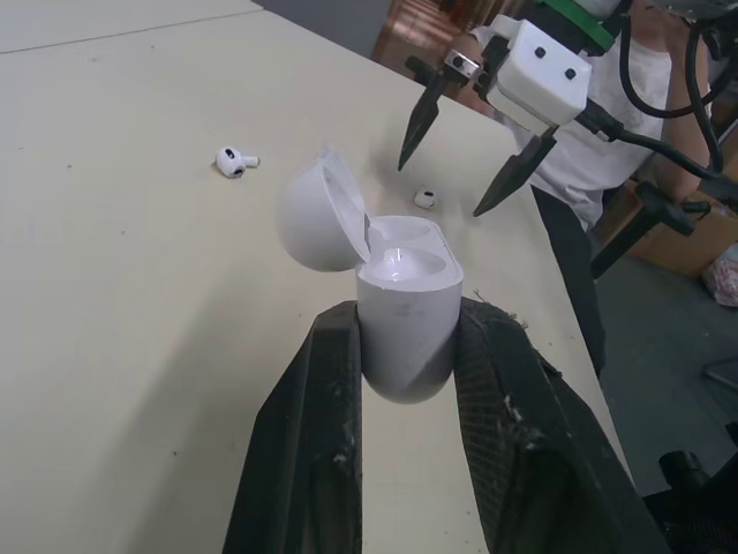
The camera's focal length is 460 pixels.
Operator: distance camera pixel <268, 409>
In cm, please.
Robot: Maybe 6.7 cm.
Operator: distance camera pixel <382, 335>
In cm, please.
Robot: Maybe 8.3 cm.
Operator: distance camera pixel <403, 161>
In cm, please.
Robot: Maybe 32.7 cm.
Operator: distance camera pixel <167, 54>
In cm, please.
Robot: Maybe 35.6 cm.
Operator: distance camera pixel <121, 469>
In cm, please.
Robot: Maybe 12.8 cm.
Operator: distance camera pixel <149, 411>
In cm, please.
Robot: Maybe 14.4 cm.
